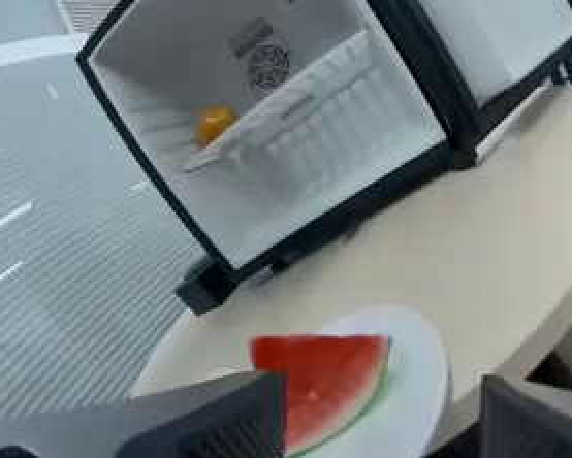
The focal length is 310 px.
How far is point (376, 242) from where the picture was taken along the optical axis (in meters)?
0.364

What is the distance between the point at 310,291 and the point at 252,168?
375 millimetres

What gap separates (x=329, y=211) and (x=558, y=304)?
0.344 m

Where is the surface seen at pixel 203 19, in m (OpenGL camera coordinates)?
(-0.174, 0.385, -0.545)

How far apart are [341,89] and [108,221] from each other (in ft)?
2.726

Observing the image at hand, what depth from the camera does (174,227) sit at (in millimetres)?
1158

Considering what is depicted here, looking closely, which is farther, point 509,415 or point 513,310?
point 513,310

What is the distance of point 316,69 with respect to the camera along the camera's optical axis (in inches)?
16.83

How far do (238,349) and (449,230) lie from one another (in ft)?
0.931

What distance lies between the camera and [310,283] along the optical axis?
15.76 inches

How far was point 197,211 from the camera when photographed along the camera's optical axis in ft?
1.707

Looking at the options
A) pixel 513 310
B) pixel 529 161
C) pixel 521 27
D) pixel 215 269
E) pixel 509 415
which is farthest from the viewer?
pixel 215 269

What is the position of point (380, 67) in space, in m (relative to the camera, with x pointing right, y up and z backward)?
(0.163, 0.308, -0.530)

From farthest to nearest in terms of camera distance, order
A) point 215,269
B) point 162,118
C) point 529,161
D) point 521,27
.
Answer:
1. point 215,269
2. point 162,118
3. point 521,27
4. point 529,161

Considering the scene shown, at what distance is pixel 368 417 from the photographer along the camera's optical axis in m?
0.146

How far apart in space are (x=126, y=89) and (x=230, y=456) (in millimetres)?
576

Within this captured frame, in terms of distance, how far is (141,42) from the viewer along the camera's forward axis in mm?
498

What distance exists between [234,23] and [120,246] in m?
0.741

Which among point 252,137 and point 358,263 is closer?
point 358,263

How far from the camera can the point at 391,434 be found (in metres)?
0.127

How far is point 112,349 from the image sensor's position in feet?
2.825

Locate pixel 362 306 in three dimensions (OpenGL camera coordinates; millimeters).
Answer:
(65, -70, -268)

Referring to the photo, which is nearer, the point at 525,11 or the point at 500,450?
the point at 500,450
